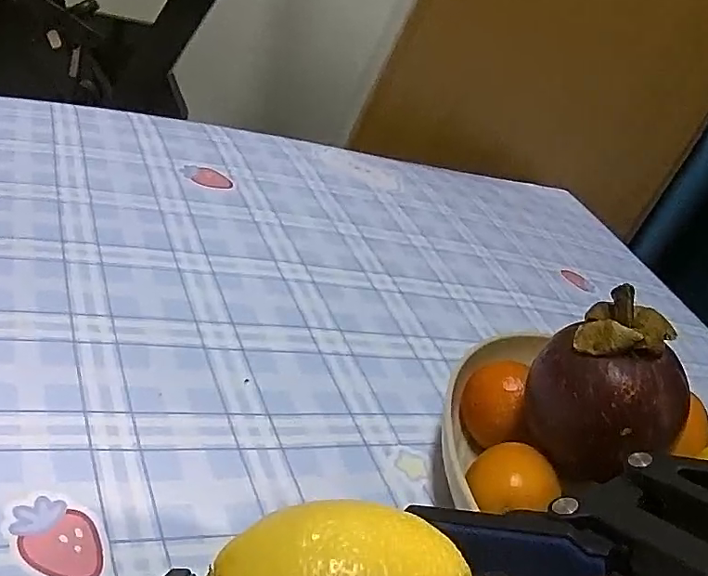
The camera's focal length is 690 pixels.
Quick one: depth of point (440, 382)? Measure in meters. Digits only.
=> 0.305
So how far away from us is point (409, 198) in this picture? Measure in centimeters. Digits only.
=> 47.7
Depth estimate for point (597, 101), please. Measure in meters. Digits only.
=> 0.666
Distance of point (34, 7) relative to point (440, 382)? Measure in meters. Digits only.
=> 0.732
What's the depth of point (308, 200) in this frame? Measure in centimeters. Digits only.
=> 40.9
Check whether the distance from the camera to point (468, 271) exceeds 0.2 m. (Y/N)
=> Y
